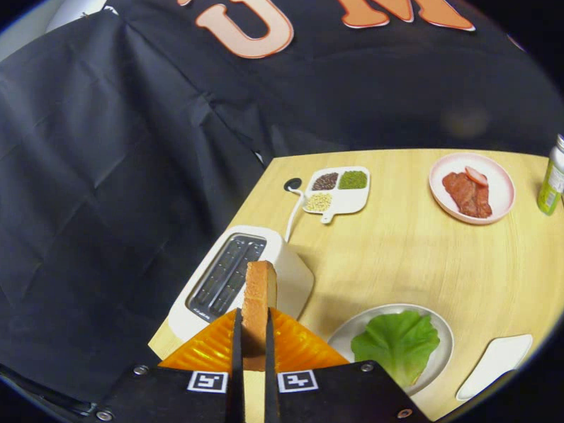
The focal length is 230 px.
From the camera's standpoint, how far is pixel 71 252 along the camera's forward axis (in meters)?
0.526

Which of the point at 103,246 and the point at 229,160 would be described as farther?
the point at 229,160

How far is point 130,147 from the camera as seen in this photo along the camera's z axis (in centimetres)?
69.2

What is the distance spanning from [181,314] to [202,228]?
71.4cm

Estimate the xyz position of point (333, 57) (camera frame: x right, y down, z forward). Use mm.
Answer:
(160, -491, 499)

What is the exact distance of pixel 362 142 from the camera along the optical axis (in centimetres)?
75.0

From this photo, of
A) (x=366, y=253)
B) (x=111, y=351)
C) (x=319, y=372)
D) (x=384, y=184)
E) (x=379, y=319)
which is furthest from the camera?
(x=111, y=351)

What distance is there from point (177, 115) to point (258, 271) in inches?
36.22

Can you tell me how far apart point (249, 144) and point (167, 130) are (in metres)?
0.388

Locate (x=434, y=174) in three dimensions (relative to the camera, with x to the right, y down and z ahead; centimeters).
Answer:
(34.0, -9.3, 42.8)

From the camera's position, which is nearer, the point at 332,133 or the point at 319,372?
the point at 319,372

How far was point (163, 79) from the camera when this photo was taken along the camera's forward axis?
0.711 meters

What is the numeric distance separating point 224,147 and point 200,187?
237 millimetres

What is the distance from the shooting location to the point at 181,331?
0.825 feet

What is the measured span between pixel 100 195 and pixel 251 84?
2.386ft

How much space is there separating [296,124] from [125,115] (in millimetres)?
670

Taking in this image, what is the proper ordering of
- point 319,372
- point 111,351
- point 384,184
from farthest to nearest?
1. point 111,351
2. point 384,184
3. point 319,372

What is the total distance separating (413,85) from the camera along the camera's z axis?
448mm

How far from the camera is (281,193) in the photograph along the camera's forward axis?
66.5 cm

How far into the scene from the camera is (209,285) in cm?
30.0

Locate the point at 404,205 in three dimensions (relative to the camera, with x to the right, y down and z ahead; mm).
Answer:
(258, -15, 443)

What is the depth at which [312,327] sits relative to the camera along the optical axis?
0.349 metres

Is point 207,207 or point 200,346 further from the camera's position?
point 207,207
